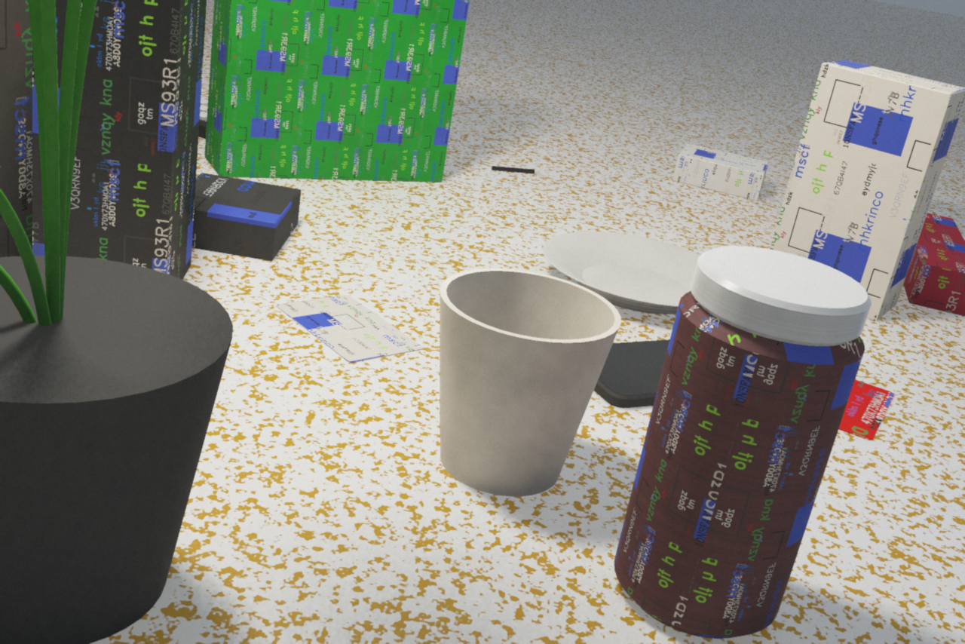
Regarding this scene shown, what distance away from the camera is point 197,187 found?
772 millimetres

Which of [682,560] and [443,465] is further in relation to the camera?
[443,465]

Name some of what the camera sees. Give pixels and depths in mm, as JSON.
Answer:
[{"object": "cup", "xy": [516, 378], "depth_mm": 476}, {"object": "box", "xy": [938, 267], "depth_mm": 869}]

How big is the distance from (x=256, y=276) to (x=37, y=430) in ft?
1.307

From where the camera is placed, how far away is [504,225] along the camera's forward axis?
901 millimetres

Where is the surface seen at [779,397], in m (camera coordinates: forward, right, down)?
(0.388, 0.107, 0.027)

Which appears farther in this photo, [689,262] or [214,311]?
[689,262]

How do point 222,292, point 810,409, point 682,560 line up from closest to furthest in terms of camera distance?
point 810,409
point 682,560
point 222,292

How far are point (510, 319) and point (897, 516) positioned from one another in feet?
0.738

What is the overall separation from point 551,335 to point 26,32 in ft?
1.150

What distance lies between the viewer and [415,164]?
3.186 feet

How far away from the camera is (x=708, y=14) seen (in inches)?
117.23

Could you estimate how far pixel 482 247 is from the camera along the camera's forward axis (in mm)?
840

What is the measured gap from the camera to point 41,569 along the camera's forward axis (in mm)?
350

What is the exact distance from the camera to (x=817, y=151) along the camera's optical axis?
0.825 m

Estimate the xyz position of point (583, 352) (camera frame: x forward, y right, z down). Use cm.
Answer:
(47.6, 4.5, 1.4)

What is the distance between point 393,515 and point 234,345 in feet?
0.597

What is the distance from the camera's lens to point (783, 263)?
1.381ft
